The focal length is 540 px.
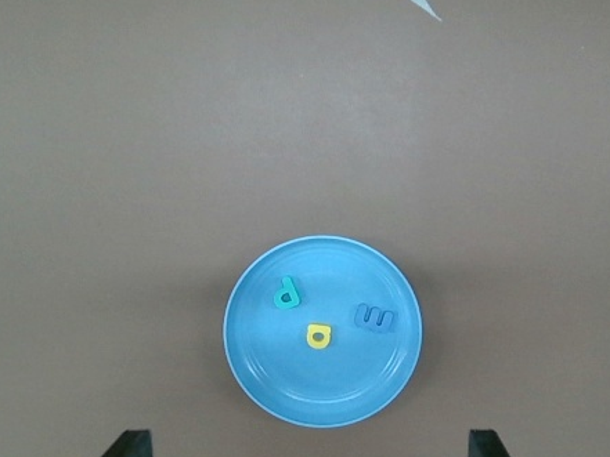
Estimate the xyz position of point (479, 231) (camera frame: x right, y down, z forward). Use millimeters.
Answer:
(179, 3, 540)

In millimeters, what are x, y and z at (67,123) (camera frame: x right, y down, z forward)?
(-236, -105, 553)

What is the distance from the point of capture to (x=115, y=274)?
1.850 ft

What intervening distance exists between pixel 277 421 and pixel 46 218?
1.040 ft

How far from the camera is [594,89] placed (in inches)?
20.50

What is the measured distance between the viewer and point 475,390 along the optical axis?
0.554m

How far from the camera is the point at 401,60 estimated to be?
530 millimetres

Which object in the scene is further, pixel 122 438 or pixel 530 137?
pixel 530 137

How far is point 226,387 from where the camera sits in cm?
56.8

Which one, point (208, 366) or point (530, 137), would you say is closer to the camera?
point (530, 137)

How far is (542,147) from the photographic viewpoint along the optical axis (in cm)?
52.9

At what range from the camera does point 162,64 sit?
54.3 centimetres

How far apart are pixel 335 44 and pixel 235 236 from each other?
0.216 metres

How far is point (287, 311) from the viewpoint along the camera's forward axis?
55.0 centimetres

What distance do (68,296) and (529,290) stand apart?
1.567 feet

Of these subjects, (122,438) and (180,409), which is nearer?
(122,438)

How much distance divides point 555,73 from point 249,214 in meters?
0.339

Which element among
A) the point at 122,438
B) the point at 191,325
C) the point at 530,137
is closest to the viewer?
the point at 122,438

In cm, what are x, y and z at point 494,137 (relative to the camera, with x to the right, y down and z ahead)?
(19.2, -9.2, 53.1)

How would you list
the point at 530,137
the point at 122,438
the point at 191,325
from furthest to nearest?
the point at 191,325
the point at 530,137
the point at 122,438

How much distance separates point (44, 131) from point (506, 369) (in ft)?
1.749

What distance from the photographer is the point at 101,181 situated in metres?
0.556

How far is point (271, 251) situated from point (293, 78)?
17.4cm
